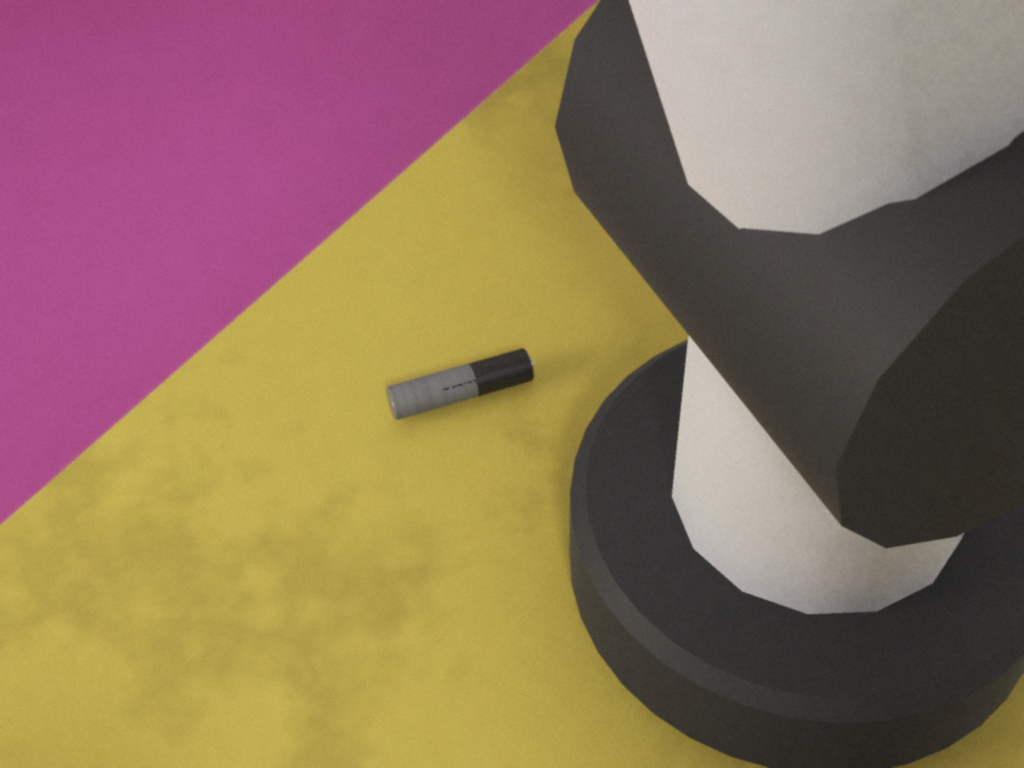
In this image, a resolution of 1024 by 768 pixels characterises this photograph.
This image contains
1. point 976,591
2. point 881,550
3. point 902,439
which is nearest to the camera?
point 902,439

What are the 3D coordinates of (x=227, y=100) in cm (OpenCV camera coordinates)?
(-34.2, -34.1, 175.2)

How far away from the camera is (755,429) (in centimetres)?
31.2

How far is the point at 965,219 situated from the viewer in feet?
0.769

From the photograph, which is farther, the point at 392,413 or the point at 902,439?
the point at 392,413

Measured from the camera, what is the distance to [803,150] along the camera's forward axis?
0.233m

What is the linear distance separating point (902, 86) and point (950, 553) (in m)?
0.172

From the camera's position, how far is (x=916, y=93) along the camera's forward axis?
220 millimetres

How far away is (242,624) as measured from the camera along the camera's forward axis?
0.393 meters

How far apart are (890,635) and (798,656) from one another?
2.3 centimetres

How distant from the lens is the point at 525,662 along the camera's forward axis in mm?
384

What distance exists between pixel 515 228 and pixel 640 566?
0.165 meters

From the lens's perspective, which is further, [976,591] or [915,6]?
[976,591]

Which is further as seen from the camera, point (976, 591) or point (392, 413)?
point (392, 413)

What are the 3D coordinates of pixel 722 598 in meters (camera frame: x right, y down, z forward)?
(0.051, 0.052, 0.354)

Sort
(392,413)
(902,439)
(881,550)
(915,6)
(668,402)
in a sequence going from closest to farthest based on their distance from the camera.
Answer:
(915,6) → (902,439) → (881,550) → (668,402) → (392,413)

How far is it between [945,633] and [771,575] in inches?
1.73

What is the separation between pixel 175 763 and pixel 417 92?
1.457 m

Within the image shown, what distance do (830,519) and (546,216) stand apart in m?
0.202

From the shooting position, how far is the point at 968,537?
0.364m

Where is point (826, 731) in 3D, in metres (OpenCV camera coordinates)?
(0.073, 0.081, 0.340)

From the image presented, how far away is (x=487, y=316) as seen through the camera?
0.465 metres

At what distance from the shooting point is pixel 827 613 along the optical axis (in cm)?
35.1
